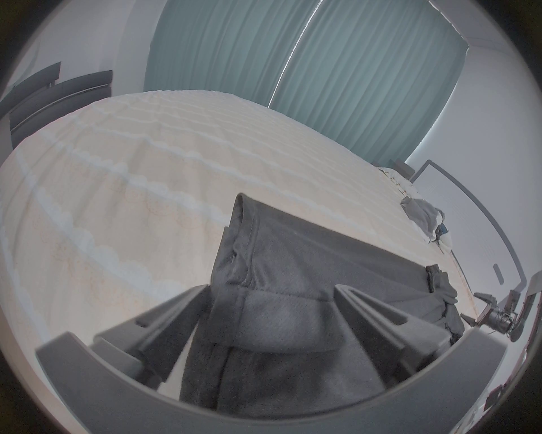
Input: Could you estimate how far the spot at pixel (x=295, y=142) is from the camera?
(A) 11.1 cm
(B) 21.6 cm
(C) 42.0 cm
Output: C
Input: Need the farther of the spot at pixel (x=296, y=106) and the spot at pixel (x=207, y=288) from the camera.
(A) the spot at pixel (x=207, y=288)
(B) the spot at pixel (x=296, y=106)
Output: B
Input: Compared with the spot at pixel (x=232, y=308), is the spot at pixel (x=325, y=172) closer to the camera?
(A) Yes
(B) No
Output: B
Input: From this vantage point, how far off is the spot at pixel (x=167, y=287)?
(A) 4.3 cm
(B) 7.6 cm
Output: B
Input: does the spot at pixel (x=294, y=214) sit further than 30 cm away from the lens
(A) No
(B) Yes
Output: A
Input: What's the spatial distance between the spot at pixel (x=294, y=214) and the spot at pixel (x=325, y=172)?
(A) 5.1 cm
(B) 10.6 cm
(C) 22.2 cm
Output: C
